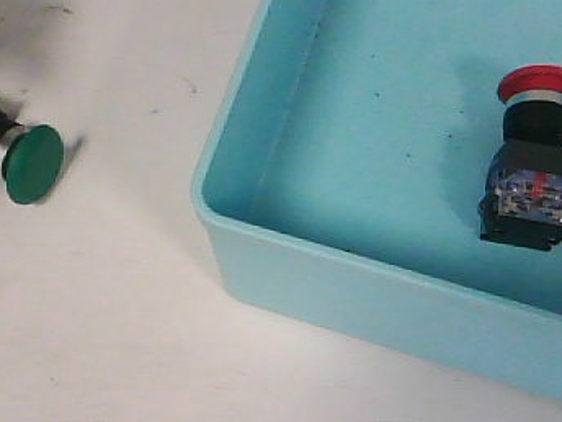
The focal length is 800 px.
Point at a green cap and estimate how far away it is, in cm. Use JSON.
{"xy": [33, 164], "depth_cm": 36.0}
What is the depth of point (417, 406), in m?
0.347
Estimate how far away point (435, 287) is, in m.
0.259
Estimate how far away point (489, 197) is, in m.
0.358
